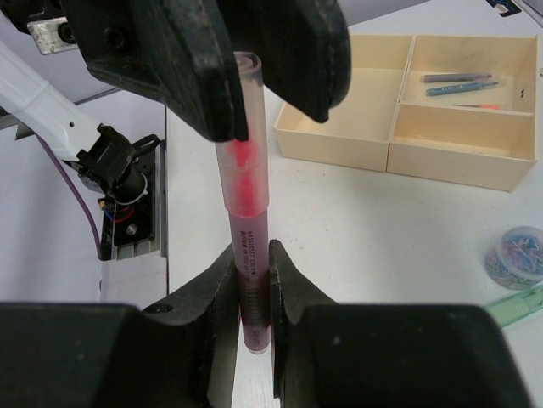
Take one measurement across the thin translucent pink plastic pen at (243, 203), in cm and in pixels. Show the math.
True size ≈ 1.2 cm
Opposite edges: (225, 204), (268, 202)
Apparent size = √((268 − 225)² + (204 − 202)²) = 43 px
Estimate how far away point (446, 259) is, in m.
0.421
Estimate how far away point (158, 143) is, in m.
0.604
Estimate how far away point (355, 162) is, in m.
0.503
